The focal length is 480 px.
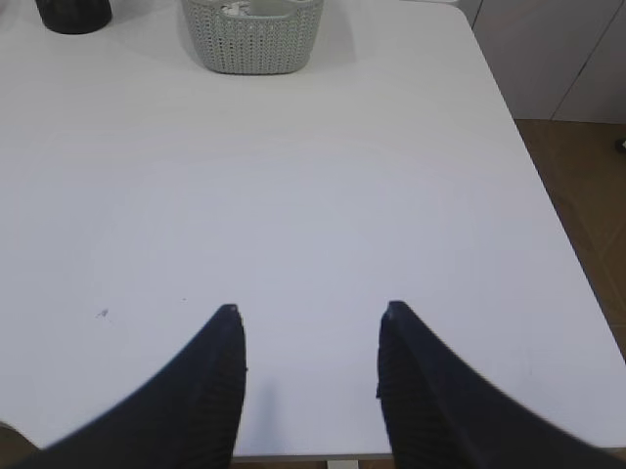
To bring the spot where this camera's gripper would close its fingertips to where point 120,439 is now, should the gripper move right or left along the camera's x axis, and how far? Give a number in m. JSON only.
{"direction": "left", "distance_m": 0.025}

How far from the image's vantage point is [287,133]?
0.49 m

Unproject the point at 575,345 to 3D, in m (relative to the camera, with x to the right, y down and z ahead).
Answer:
(0.199, 0.099, 0.370)

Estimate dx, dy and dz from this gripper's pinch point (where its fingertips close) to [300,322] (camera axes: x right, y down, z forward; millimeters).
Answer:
(-9, 55, 240)

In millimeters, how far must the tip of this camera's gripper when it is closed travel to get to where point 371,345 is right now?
248

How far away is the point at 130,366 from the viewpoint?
1.082ft

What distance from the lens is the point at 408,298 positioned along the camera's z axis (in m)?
0.38

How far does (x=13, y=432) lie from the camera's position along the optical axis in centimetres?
30.3

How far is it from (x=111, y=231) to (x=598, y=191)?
4.908 feet

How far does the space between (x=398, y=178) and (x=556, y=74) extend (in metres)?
1.31

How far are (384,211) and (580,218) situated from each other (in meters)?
1.20

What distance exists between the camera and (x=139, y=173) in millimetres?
438

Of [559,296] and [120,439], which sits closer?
[120,439]

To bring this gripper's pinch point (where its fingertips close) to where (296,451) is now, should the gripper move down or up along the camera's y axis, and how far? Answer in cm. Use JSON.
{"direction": "down", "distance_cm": 12.5}

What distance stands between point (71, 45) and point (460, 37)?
47.7 centimetres

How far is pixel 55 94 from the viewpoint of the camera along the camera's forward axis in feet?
1.62

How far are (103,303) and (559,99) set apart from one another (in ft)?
5.36

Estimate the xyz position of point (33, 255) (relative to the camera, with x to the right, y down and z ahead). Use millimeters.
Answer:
(-218, 31, 375)

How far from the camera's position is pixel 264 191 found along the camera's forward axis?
43.9cm

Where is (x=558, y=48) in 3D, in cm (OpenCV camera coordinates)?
(72.2, -49.6, 143.3)

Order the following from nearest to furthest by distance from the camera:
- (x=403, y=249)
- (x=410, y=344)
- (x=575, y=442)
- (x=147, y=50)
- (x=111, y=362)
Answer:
1. (x=575, y=442)
2. (x=410, y=344)
3. (x=111, y=362)
4. (x=403, y=249)
5. (x=147, y=50)

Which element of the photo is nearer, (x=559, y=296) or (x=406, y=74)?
(x=559, y=296)

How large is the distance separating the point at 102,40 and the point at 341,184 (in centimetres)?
33.9

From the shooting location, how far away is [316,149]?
481 millimetres

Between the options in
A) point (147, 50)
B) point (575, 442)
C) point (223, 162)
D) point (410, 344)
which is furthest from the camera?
point (147, 50)

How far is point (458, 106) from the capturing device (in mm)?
545

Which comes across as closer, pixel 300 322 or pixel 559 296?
pixel 300 322
